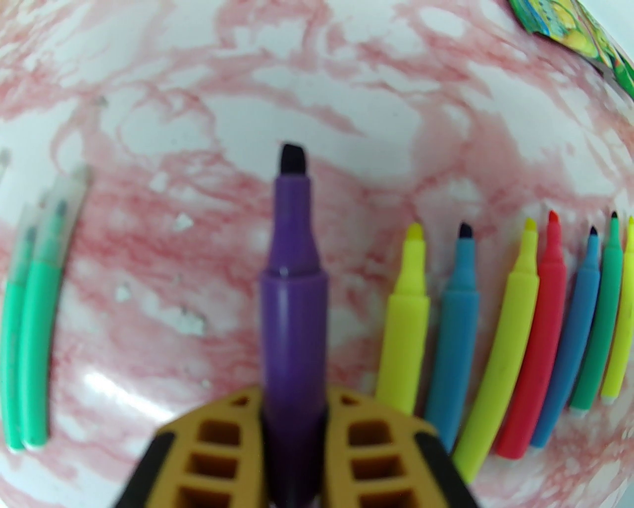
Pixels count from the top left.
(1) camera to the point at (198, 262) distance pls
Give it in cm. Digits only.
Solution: 11.5
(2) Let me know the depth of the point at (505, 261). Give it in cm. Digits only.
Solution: 12.1
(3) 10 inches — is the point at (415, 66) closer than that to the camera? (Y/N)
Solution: Y
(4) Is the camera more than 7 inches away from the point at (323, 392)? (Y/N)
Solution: N
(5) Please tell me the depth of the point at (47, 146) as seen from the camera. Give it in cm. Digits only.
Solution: 11.8
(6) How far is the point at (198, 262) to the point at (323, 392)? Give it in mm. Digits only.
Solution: 64
